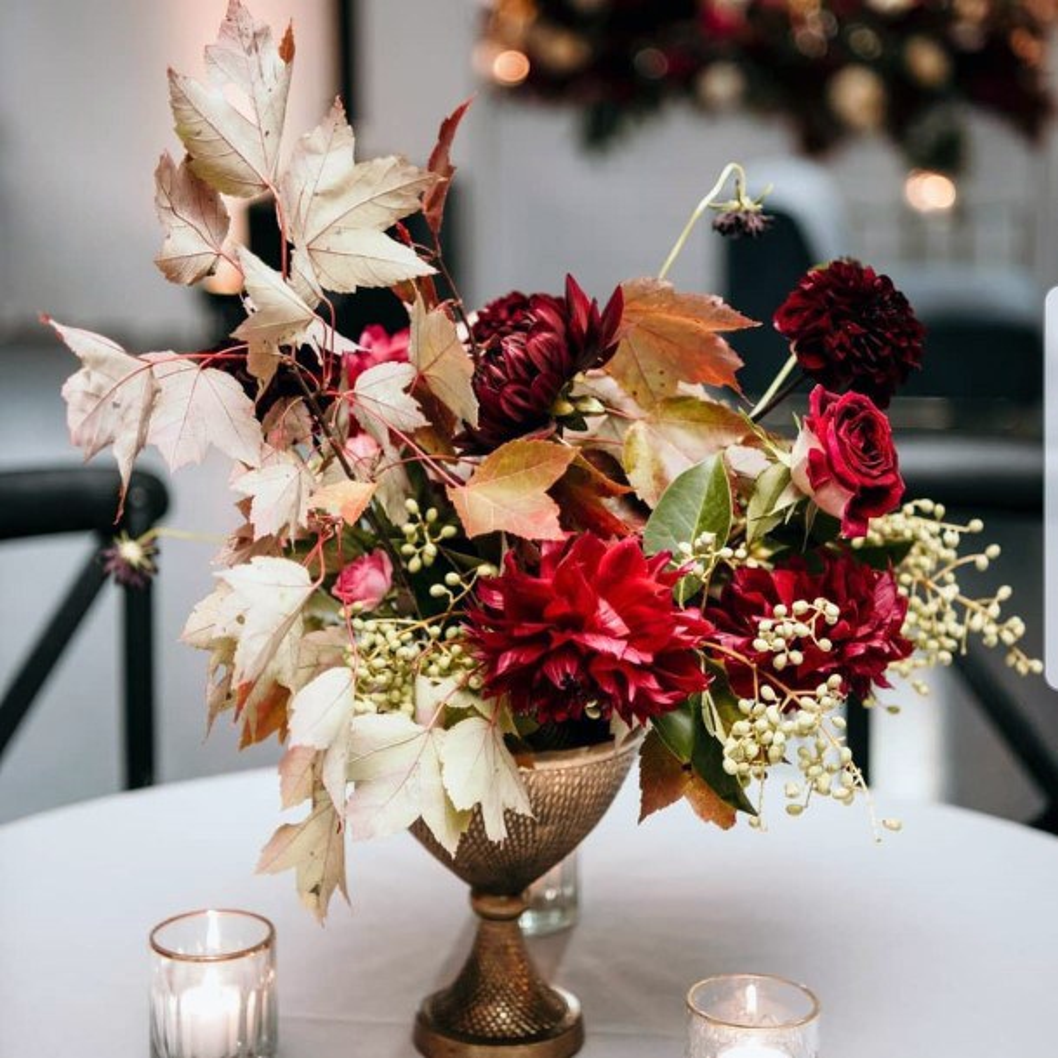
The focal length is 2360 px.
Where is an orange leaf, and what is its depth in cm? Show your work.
Position in the image: (673, 341)
Endpoints: (621, 343), (754, 325)
Apparent size = √((754 - 621)² + (343 - 325)²) = 134 px
Actual size ≈ 6.8 cm
Distance from the camera = focal length · actual size / apparent size = 2360 · 6.8 / 134 = 119.8 cm
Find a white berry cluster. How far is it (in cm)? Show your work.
Position in the image: (944, 589)
Endpoints: (900, 509), (1022, 674)
Apparent size = √((1022 - 900)² + (674 - 509)²) = 205 px
Actual size ≈ 10.8 cm
Distance from the camera = focal length · actual size / apparent size = 2360 · 10.8 / 205 = 124.3 cm
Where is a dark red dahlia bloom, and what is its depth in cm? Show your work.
Position in the image: (588, 633)
Endpoints: (468, 622), (700, 643)
Apparent size = √((700 - 468)² + (643 - 622)²) = 233 px
Actual size ≈ 10.6 cm
Distance from the camera = focal length · actual size / apparent size = 2360 · 10.6 / 233 = 107.4 cm
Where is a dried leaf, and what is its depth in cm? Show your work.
Position in the image: (351, 209)
Endpoints: (318, 125), (381, 285)
Apparent size = √((381 - 318)² + (285 - 125)²) = 172 px
Actual size ≈ 7.9 cm
Distance from the camera = focal length · actual size / apparent size = 2360 · 7.9 / 172 = 108.4 cm
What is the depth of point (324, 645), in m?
1.125
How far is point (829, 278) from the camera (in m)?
1.175
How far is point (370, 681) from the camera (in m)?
1.120
